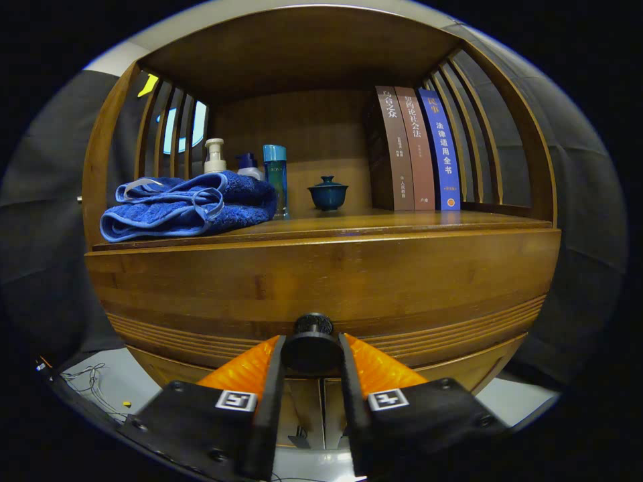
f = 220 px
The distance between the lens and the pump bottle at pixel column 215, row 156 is 13.5 inches.
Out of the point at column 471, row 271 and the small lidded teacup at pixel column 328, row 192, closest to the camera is the point at column 471, row 271.
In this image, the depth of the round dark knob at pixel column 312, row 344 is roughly 4.5 inches.
